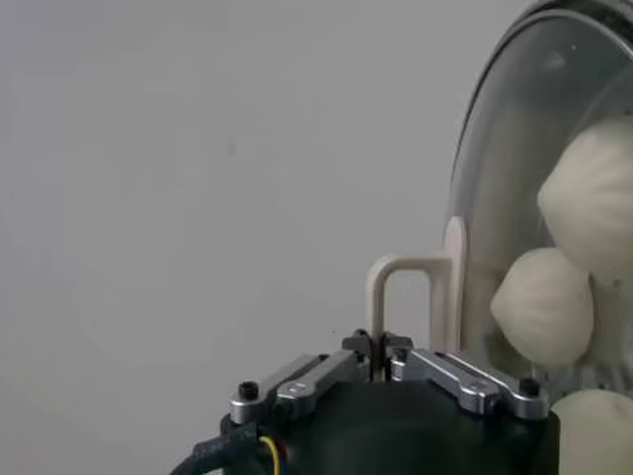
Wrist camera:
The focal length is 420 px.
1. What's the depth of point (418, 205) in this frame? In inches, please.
20.5 in
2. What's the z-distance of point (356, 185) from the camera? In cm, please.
53.0 cm
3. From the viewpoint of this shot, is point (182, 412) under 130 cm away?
Yes
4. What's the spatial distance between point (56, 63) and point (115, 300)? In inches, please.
12.5 in
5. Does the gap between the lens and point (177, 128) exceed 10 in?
Yes
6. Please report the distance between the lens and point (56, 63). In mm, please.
580 mm
